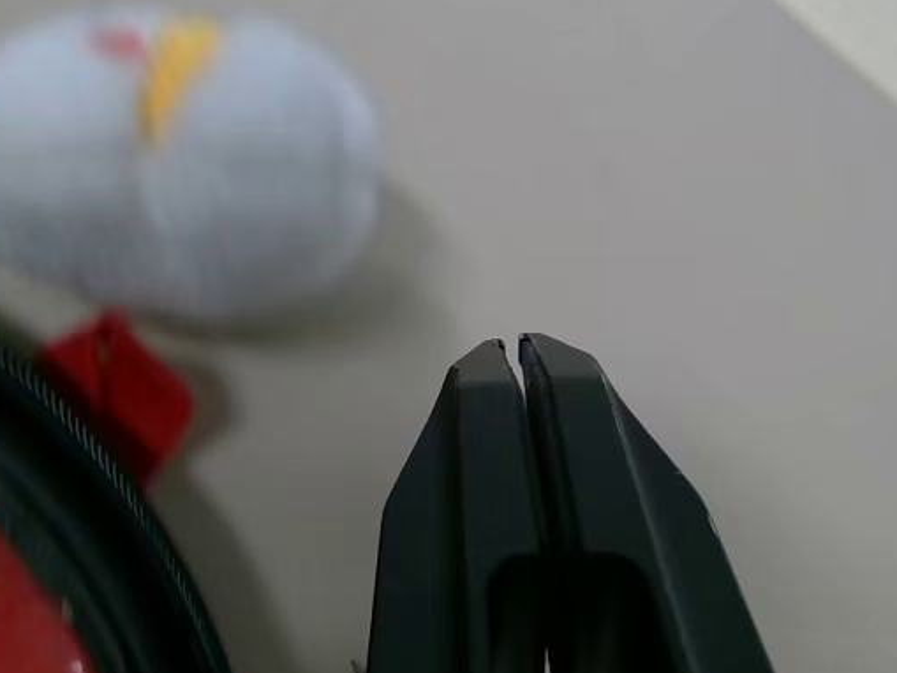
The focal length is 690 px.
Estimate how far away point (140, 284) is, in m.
0.12
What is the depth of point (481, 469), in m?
0.07
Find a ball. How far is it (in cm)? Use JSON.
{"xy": [159, 154], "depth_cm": 11.2}
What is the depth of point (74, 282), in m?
0.12
